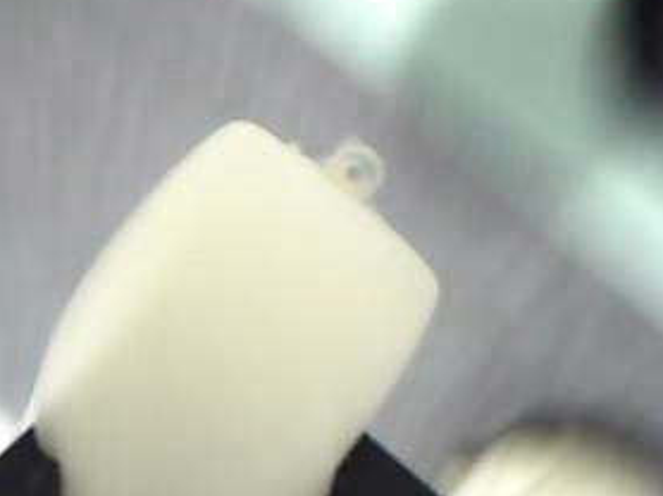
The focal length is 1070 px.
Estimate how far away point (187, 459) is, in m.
0.10
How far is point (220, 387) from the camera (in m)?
0.10
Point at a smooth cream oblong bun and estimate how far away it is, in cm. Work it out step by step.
Location: (244, 325)
Edges: (65, 309), (341, 454)
Apparent size = sqrt((341 - 65)**2 + (454 - 309)**2) = 312 px
True size ~ 3.1 cm
Depth = focal length * true size / apparent size = 1070 * 3.1 / 312 = 10.6 cm
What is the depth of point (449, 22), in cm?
19.8
